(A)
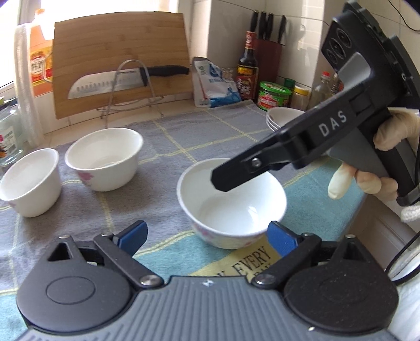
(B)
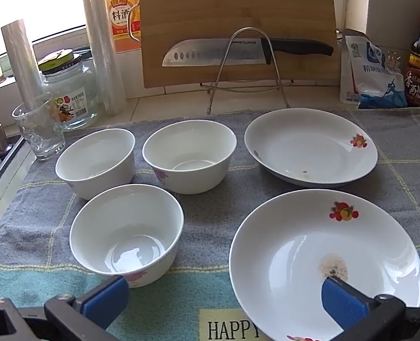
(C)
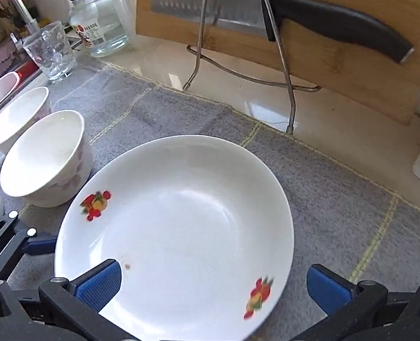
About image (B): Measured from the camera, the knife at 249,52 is 48.0 cm away.
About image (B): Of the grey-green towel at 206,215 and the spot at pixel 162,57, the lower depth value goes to the grey-green towel at 206,215.
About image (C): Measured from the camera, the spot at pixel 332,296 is 9.6 cm away.
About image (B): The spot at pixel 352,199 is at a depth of 28.8 cm.
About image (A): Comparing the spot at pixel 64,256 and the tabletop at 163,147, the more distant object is the tabletop at 163,147.
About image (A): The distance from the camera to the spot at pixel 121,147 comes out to 27.8 cm.
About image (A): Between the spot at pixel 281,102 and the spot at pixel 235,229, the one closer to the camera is the spot at pixel 235,229.
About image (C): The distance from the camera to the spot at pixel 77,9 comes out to 41.0 cm.
